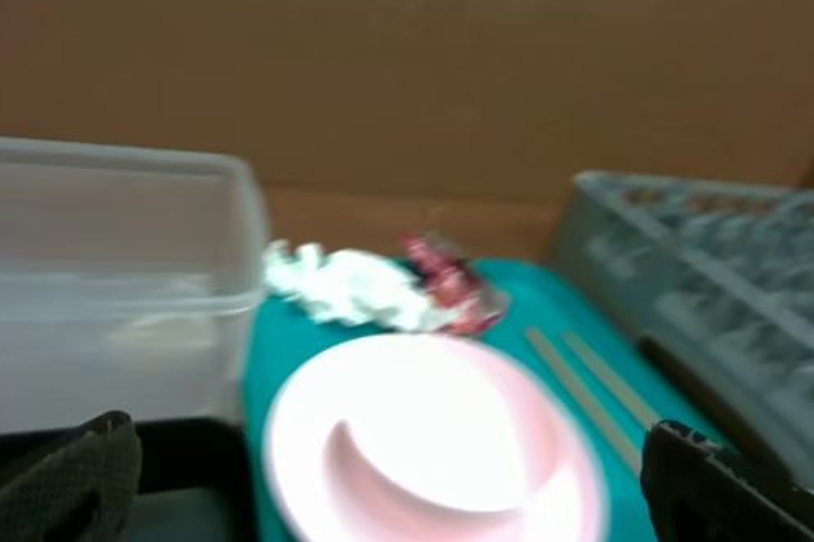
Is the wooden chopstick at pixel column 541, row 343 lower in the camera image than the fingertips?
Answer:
No.
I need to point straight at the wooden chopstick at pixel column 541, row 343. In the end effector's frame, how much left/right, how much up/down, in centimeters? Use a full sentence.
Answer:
In the gripper frame, pointing the fingers straight at the wooden chopstick at pixel column 541, row 343 calls for a shift of 12.2 centimeters right and 18.4 centimeters down.
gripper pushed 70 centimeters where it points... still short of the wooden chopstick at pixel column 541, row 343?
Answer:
No.
